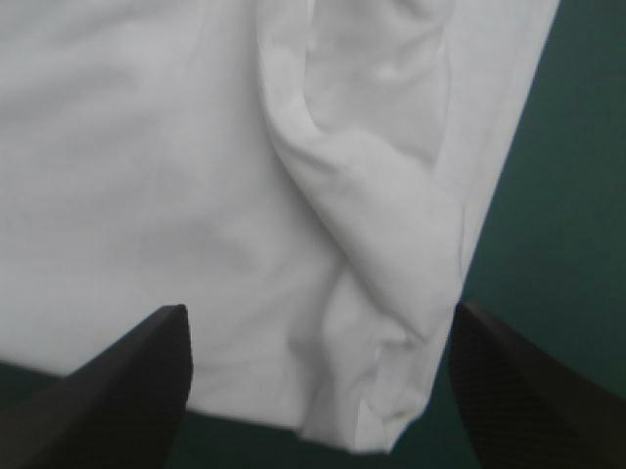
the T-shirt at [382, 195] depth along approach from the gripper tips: 11 cm
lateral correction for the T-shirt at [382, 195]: right
